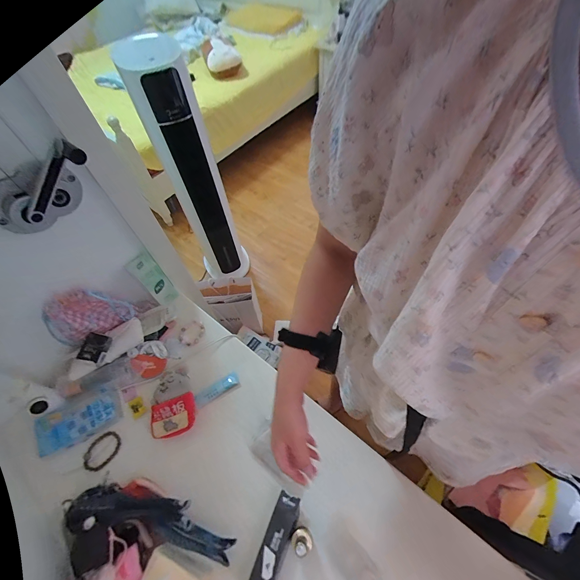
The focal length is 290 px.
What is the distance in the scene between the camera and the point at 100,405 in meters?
0.595

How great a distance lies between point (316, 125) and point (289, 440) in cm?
41.0

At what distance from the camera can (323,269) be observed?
41.3 centimetres

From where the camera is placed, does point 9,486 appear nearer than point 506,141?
No

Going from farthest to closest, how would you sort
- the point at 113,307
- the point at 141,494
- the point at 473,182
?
the point at 113,307 → the point at 141,494 → the point at 473,182

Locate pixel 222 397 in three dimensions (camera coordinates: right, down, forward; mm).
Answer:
(-148, 235, 630)

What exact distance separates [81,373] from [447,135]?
763 millimetres

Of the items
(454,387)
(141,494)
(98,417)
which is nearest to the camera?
(454,387)

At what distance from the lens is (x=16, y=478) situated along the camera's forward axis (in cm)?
54.4

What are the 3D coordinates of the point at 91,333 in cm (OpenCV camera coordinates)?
(-43.0, 9.5, 62.5)

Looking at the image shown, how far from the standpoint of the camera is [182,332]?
2.361 ft

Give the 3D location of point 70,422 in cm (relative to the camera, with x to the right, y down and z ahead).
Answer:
(-45.1, 27.2, 59.4)

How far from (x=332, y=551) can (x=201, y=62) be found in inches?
111.27

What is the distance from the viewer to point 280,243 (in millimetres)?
2017

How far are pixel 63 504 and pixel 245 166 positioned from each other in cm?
220.3

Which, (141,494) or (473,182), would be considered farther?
(141,494)

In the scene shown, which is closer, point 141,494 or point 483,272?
point 483,272

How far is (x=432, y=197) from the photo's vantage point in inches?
7.32

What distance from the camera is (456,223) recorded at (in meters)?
0.177

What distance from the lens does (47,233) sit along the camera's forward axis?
518 millimetres

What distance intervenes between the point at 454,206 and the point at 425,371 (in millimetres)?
146

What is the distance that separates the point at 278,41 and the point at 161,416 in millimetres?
2746

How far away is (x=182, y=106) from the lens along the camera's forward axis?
103.2cm
